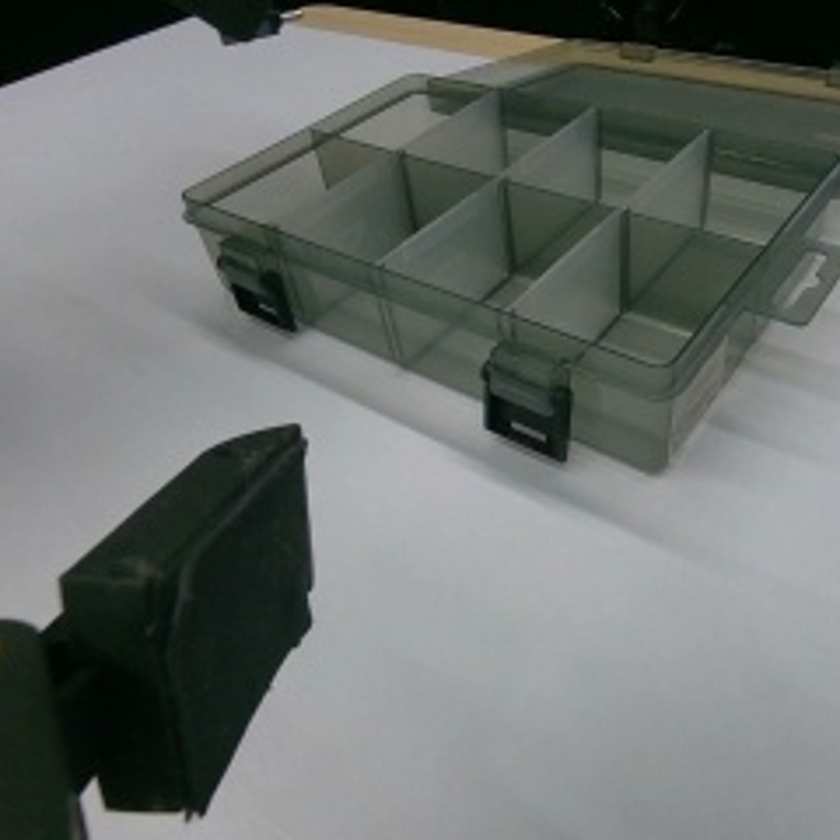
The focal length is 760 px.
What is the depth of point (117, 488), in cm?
22.6
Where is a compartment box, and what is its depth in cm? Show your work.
Location: (537, 218)
Opposite edges: (185, 205), (835, 282)
Size in the image = √((835 - 185)² + (282 - 205)²) = 655 px
Real size ≈ 21.6 cm
Distance = focal length · real size / size in the image = 760 · 21.6 / 655 = 25.1 cm
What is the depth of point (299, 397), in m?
0.25
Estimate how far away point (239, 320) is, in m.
0.28
